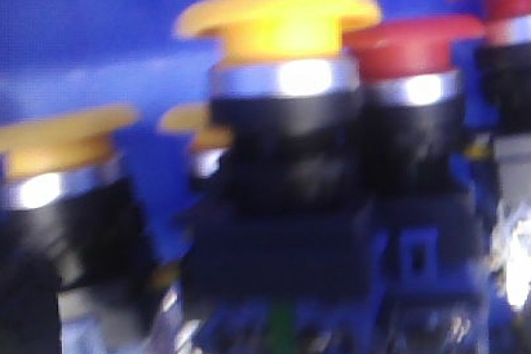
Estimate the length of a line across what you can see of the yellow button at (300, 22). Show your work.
Real span ≈ 3.8 cm
Edge pixels: (176, 32), (379, 17)
Span in the image = √((379 − 176)² + (32 − 17)²) = 204 px
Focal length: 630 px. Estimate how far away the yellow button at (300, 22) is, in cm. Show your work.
Distance from the camera = focal length × real span ÷ span in the image = 630 × 3.8 ÷ 204 = 11.7 cm
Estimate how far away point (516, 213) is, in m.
0.145
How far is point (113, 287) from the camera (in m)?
0.142
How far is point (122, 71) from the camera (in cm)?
17.3
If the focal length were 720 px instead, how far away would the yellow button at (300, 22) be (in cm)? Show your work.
Distance from the camera = focal length × real span ÷ span in the image = 720 × 3.8 ÷ 204 = 13.4 cm
